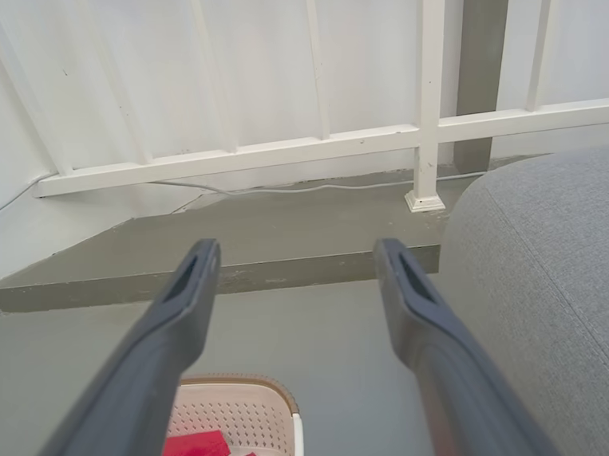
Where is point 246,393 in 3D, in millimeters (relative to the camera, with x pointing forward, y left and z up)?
(507, 75, -214)

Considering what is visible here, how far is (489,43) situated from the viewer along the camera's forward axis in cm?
86.8

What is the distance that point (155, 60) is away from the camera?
93.1cm

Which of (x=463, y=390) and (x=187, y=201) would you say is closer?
(x=463, y=390)

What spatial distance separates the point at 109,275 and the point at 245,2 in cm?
68.8

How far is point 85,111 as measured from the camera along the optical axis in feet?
2.847

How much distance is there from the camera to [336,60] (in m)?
0.941

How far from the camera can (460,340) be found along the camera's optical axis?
0.251 ft

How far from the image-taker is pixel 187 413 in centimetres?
53.1

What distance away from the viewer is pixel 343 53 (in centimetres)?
93.3

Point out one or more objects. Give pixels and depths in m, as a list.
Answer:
- laundry basket (243, 411): 0.525 m

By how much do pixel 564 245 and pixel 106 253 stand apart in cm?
88.9

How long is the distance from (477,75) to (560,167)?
0.577 metres

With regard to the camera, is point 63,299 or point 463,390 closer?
point 463,390

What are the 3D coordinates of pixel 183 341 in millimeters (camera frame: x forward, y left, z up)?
(83, 26, -25)

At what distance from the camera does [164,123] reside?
3.300 ft

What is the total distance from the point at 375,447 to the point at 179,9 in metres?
0.950

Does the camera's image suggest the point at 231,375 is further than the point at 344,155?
No
